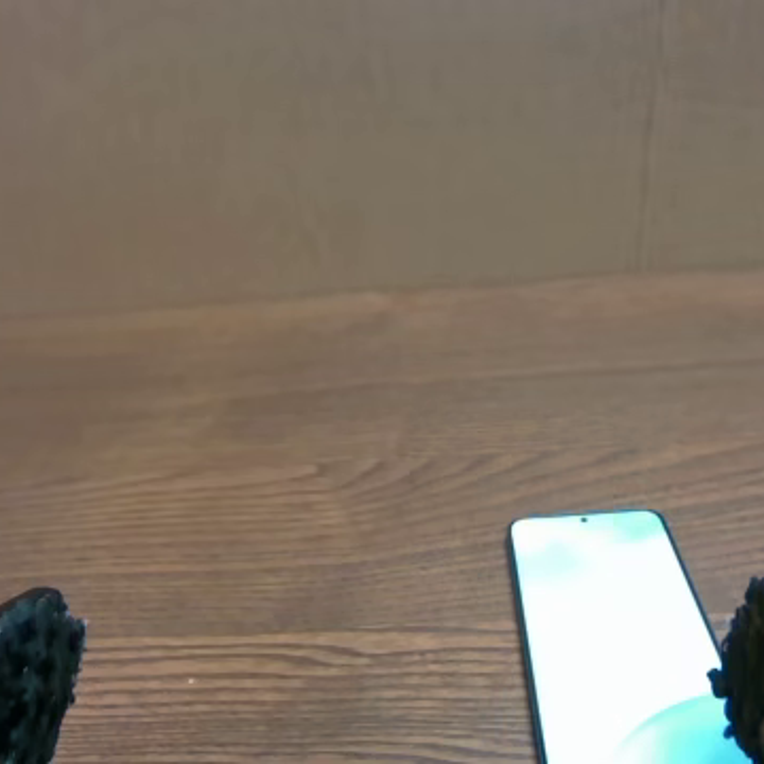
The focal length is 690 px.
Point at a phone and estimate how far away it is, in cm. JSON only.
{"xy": [618, 644], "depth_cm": 27.5}
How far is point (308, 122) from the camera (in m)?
0.56
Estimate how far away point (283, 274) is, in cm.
62.5
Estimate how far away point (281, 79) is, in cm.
54.5
